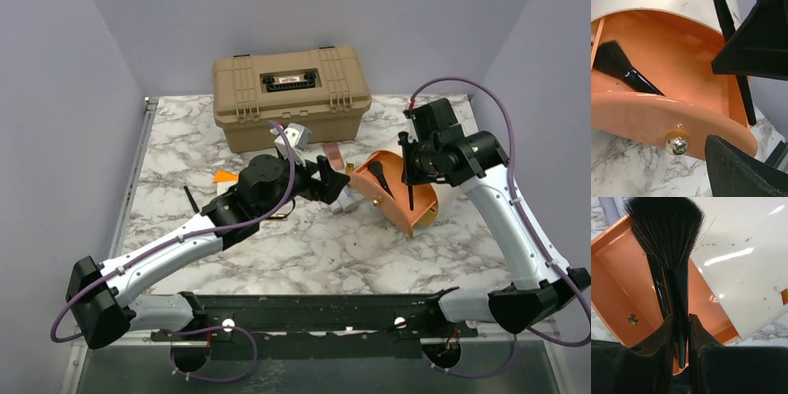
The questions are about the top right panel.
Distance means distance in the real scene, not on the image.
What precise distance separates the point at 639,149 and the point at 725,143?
382 mm

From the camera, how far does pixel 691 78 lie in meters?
0.375

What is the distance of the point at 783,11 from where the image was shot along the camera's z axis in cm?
23.3

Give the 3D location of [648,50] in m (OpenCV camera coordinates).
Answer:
(-0.048, -0.056, 0.352)

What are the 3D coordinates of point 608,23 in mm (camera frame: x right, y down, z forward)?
(-89, -83, 328)

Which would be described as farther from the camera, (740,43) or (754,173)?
(740,43)

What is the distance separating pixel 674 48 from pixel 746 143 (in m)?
0.150

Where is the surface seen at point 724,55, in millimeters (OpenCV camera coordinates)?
(30, -38, 281)

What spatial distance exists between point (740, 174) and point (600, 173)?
373 millimetres

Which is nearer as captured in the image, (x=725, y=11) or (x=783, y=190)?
(x=783, y=190)

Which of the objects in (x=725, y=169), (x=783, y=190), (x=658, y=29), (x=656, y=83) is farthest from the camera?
(x=658, y=29)

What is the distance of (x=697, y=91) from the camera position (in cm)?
37.4

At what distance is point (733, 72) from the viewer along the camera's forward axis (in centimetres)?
28.6

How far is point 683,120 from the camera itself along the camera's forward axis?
26.3 cm

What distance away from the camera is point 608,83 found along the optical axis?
0.304 m

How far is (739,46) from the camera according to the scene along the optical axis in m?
0.268

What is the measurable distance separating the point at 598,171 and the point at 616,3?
0.252 m

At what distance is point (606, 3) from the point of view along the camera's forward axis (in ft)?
0.998

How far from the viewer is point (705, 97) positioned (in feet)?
1.240

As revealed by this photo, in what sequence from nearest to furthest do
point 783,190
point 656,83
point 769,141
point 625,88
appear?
point 783,190 → point 625,88 → point 656,83 → point 769,141

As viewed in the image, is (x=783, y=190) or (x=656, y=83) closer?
(x=783, y=190)

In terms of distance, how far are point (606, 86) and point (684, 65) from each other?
0.369ft
